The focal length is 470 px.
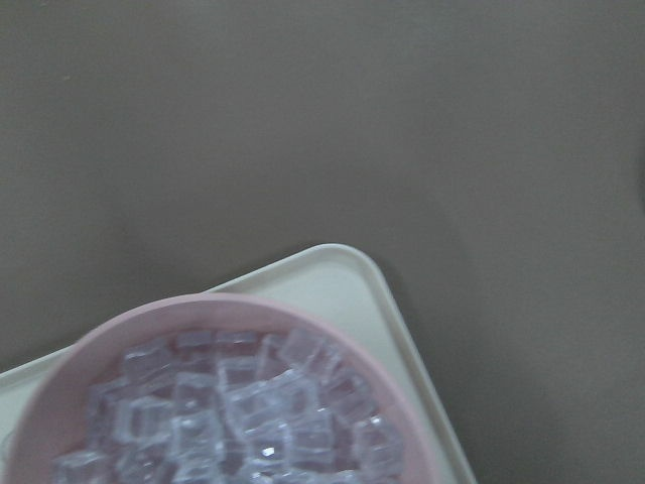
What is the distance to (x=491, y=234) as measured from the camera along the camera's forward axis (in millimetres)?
324

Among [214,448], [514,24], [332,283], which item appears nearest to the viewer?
[214,448]

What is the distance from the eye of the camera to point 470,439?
1.021ft

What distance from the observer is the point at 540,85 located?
334mm

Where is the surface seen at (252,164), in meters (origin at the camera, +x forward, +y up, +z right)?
(0.324, 0.055, -0.049)

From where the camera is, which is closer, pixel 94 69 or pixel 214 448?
pixel 214 448

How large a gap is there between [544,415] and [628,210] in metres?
0.154

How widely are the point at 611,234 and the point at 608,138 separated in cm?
6.9

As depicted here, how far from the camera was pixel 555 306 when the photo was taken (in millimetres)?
321

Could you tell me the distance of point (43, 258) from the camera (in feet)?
1.035

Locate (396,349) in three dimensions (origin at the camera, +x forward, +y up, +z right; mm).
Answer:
(313, -70, 49)

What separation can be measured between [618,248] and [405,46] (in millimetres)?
205

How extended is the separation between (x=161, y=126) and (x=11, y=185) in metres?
0.109

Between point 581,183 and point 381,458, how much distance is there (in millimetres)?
232

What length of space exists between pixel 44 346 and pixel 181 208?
0.128 meters

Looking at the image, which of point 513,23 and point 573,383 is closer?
point 573,383

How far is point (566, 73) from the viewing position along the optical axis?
1.101 ft

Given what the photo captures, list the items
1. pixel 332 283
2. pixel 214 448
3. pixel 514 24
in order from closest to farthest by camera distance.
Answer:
1. pixel 214 448
2. pixel 332 283
3. pixel 514 24

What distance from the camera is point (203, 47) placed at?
330mm

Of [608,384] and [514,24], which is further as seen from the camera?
[514,24]

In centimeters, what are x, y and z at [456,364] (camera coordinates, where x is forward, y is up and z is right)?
(31.5, -8.0, 8.9)

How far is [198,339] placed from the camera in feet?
0.888

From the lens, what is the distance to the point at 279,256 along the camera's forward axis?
12.54 inches
